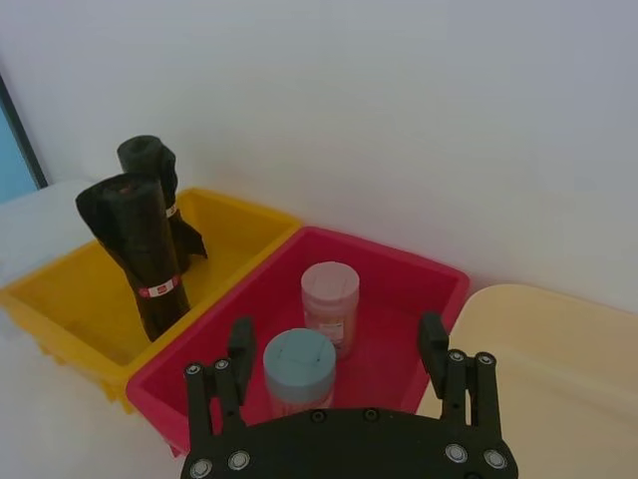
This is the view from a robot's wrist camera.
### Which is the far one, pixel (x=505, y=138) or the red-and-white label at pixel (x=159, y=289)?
the red-and-white label at pixel (x=159, y=289)

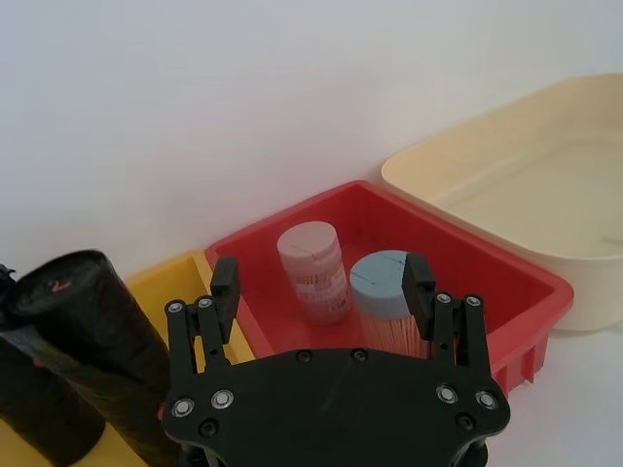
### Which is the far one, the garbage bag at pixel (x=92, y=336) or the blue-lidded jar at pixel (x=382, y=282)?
the blue-lidded jar

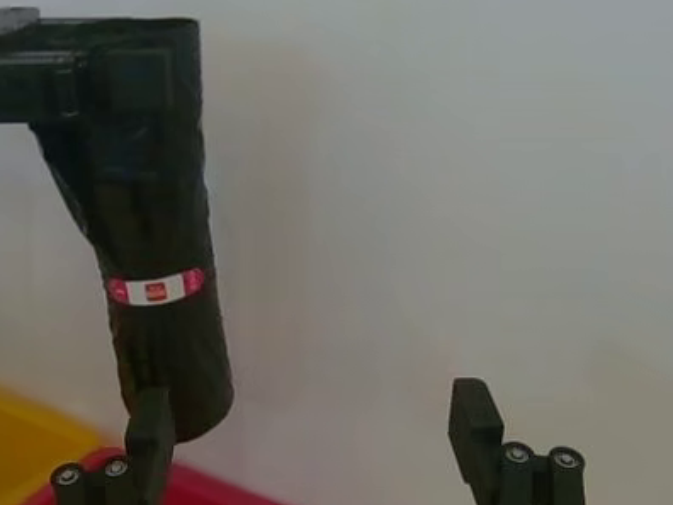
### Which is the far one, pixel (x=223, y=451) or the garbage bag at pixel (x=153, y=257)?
pixel (x=223, y=451)

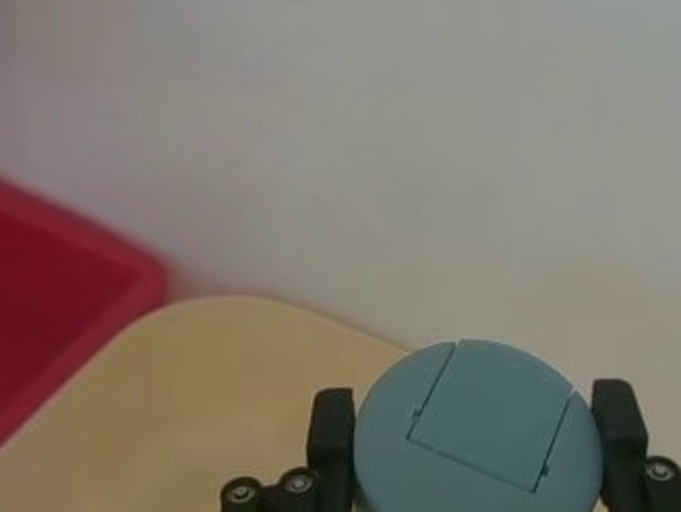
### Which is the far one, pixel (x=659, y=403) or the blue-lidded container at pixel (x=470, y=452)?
pixel (x=659, y=403)

